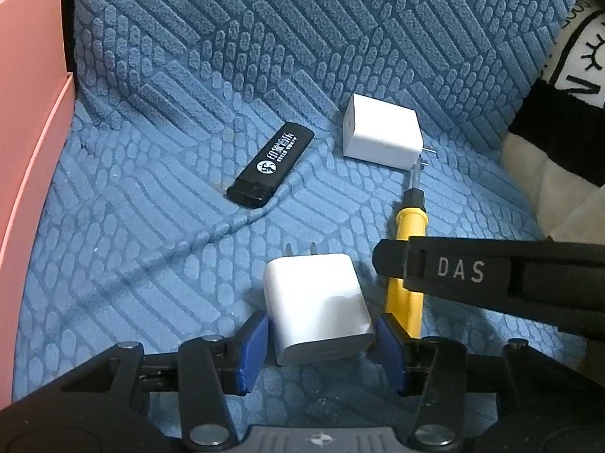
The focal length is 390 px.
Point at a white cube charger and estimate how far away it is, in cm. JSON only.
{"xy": [317, 309], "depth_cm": 16.5}
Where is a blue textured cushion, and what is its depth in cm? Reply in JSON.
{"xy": [217, 28], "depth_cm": 22.8}
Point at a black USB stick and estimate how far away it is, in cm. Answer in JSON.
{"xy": [257, 182], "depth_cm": 23.4}
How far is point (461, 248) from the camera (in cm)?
13.3
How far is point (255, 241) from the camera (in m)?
0.216
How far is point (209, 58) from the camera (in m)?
0.242
